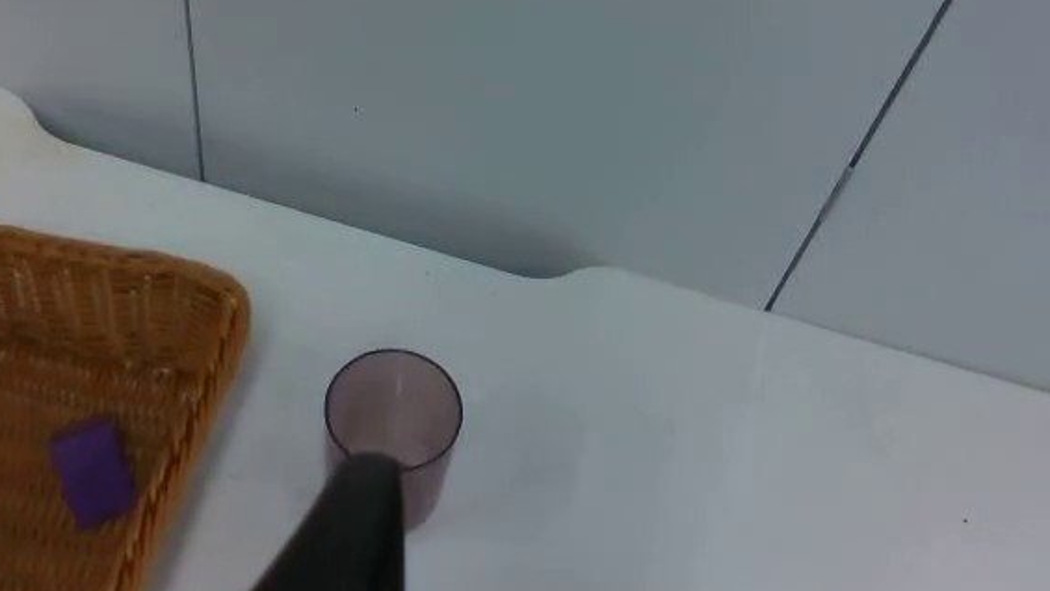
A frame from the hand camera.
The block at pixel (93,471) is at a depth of 59.7 centimetres.
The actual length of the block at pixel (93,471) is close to 5.4 centimetres.
